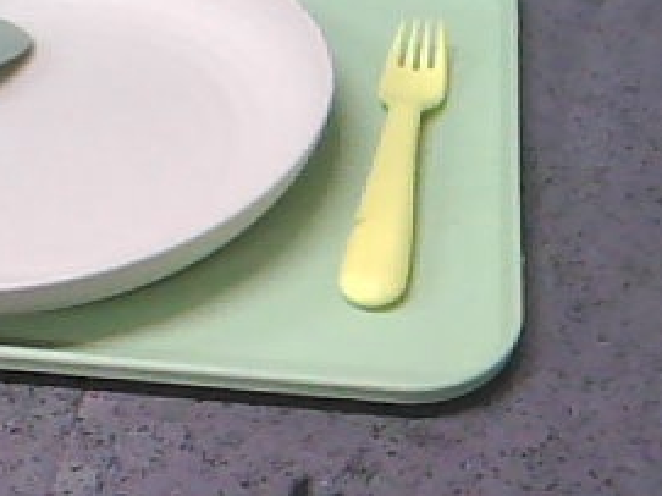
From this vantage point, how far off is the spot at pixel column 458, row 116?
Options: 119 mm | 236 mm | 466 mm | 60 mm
466 mm
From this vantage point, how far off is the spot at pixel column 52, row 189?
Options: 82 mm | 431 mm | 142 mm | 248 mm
431 mm
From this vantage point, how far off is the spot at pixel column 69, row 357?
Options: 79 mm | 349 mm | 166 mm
349 mm
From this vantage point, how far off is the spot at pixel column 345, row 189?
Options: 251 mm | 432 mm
432 mm
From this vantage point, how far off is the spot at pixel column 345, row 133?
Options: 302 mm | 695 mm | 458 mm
458 mm
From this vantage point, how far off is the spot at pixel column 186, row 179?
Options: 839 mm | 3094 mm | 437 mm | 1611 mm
437 mm
